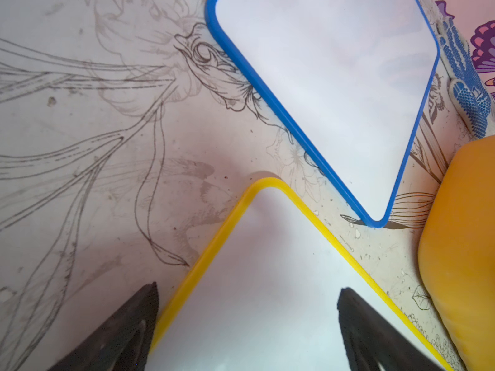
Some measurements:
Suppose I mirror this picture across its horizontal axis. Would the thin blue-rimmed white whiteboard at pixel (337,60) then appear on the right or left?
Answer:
right
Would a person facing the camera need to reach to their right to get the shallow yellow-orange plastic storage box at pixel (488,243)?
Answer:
no
